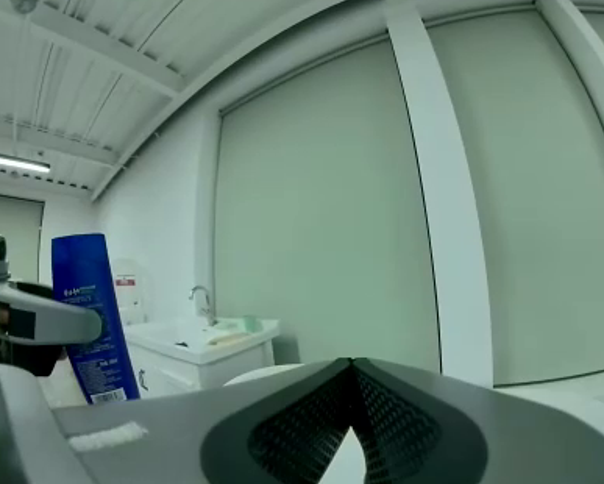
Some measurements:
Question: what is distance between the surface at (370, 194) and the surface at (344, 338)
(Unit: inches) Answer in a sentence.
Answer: Measured point to point, the surface at (370, 194) and the surface at (344, 338) are 29.8 in apart.

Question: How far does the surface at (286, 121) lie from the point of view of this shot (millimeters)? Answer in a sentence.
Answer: The distance from the camera to the surface at (286, 121) is 1540 mm.

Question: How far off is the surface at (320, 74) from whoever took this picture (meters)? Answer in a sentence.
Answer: The surface at (320, 74) has a depth from the camera of 1.437 m.

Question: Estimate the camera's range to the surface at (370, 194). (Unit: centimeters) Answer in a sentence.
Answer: From where the picture was taken, the surface at (370, 194) is about 114.9 cm away.

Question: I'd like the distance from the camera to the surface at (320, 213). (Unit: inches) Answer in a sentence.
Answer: The surface at (320, 213) has a depth from the camera of 51.3 in.

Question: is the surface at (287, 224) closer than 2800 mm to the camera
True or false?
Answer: True.

